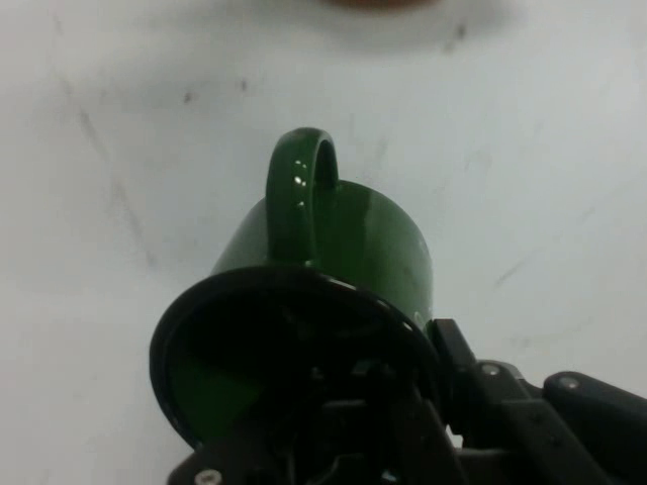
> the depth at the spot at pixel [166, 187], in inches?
14.8
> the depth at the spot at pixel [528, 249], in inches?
13.3
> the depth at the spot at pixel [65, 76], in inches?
15.6
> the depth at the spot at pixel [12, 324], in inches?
15.1
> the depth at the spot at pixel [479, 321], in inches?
13.3
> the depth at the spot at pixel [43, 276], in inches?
15.1
